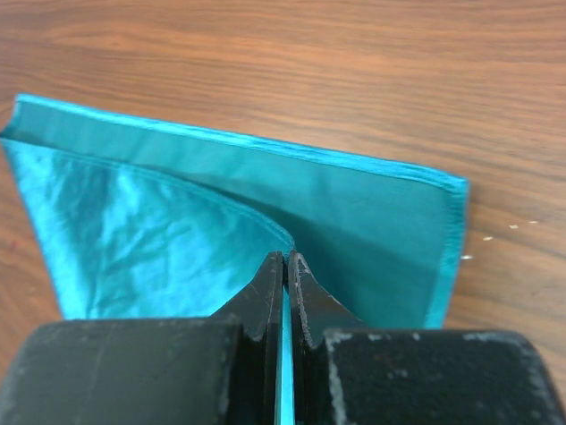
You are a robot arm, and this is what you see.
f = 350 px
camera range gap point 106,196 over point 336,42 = 10 centimetres
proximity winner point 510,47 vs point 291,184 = Point 510,47
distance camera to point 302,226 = 23 centimetres
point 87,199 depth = 33 centimetres
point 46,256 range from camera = 36 centimetres
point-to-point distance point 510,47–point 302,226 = 15 centimetres
